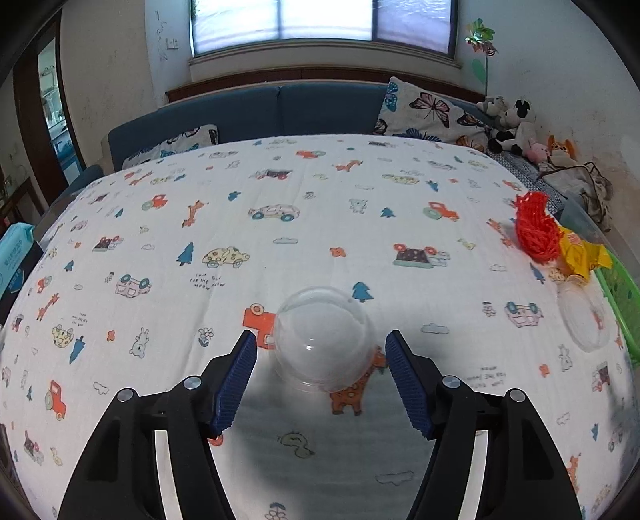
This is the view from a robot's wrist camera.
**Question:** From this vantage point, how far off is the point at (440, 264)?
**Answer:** 20.1 cm.

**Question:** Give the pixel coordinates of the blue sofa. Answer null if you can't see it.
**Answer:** (256, 108)

